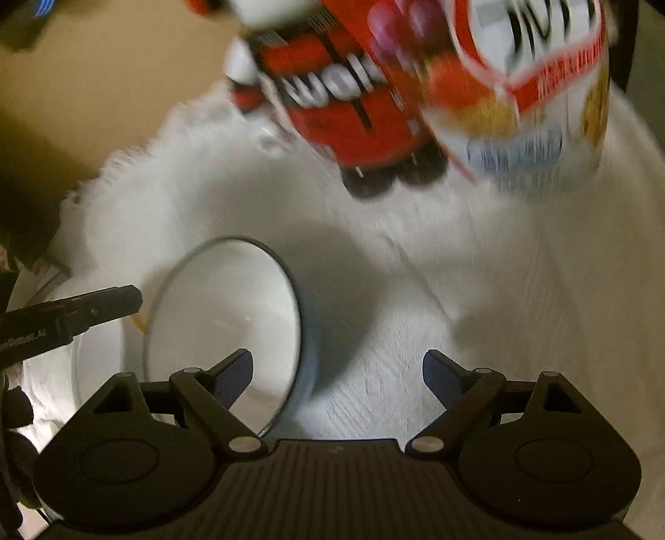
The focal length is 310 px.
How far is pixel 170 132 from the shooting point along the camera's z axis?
0.28m

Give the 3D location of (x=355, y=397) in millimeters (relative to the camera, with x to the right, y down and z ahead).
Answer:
(13, 83, 207)

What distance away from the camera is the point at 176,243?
308 millimetres

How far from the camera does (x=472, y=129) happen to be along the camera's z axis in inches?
5.45

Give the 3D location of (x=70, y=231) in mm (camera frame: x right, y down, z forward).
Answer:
(-379, -65, 320)

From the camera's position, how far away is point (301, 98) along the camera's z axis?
153 millimetres

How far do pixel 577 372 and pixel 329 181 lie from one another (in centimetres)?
24.8

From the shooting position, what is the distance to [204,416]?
0.06m

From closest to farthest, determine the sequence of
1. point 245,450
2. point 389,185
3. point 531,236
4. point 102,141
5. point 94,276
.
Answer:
1. point 245,450
2. point 531,236
3. point 389,185
4. point 102,141
5. point 94,276

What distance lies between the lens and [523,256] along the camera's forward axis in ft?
0.62

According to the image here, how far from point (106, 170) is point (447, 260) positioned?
1.355 feet

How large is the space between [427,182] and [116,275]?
387mm

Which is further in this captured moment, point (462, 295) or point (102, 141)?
point (102, 141)

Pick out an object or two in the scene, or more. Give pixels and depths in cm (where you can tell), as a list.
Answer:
- red cereal bag (519, 83): 10.8 cm
- blue bowl (224, 324)

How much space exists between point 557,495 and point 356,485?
0.118 ft

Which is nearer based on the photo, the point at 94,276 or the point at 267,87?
the point at 267,87

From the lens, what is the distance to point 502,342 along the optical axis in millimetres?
179

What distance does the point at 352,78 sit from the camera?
132 millimetres
